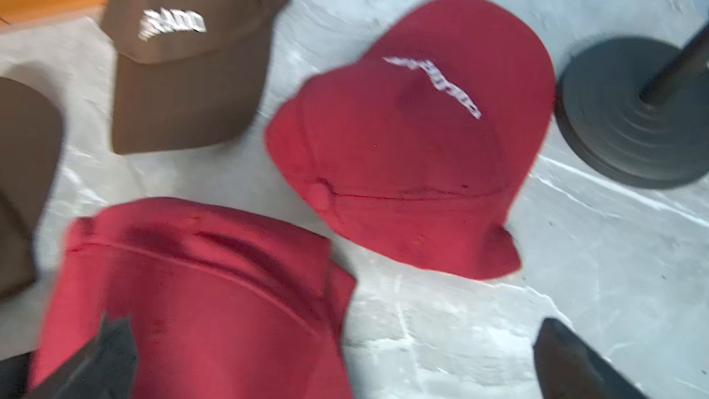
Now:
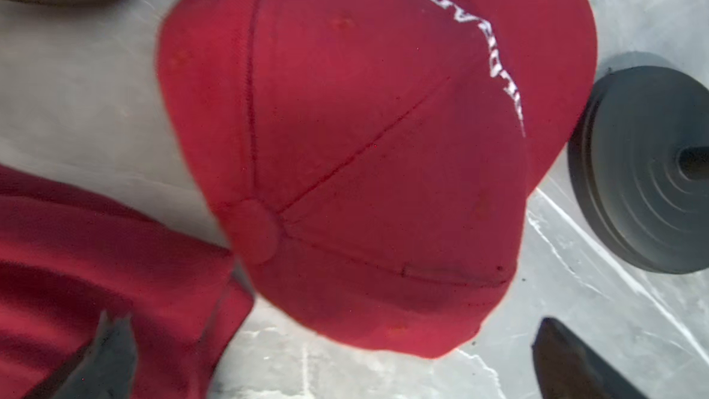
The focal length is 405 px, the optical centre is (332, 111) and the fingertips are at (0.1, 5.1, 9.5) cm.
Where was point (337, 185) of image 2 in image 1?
[353, 163]
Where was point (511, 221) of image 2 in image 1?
[467, 159]
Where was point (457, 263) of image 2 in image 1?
[431, 185]
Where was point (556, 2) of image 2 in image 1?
[495, 30]
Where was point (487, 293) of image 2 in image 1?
[462, 202]
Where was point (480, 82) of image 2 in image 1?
[424, 93]
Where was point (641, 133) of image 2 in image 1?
[603, 90]
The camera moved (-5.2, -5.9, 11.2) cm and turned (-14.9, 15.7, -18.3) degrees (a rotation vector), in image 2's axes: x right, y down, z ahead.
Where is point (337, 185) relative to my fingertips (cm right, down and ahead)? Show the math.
In image 1: (353, 163)
Lens distortion: small
Corrected for the turn = (353, 163) rotated by (14.9, -15.7, 18.3) degrees = (241, 44)
Disparity in y = 44 - 185 = -141 px
Pixels from centre = 44 - 111 = -67 px
Depth = (focal length * move down - pixels from centre * move ahead) / disparity = (405 * (-5.9) - (-67) * 11.2) / (-141) = (-2389.5 - (-750.4)) / (-141) = -1639.1 / (-141) = 11.6 cm
Right of the camera = (x - centre x) * depth / focal length = (337 - 332) * 11.6 / 405 = 0.1 cm
Down from the camera = (y - centre y) * depth / focal length = (185 - 111) * 11.6 / 405 = 2.1 cm
Offset = (right, down, depth) - fingertips = (0.1, 2.1, 11.6) - (0.1, 5.1, 9.5) = (0.0, -3.0, 2.1) cm
Between the fingers? no
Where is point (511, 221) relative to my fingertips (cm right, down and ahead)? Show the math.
In image 1: (467, 159)
Lens distortion: small
Corrected for the turn = (467, 159) rotated by (14.9, -15.7, 18.3) degrees = (348, 75)
Disparity in x = 348 - 511 = -163 px
Pixels from centre = 348 - 332 = 16 px
Depth = (focal length * move right - pixels from centre * move ahead) / disparity = (405 * (-5.2) - 16 * 11.2) / (-163) = (-2106 - 179.2) / (-163) = -2285.2 / (-163) = 14.0 cm
Right of the camera: about 6.2 cm
Down from the camera: about 3.6 cm
Offset = (right, down, depth) - fingertips = (6.2, 3.6, 14.0) - (0.1, 5.1, 9.5) = (6.1, -1.5, 4.5) cm
Between the fingers? no
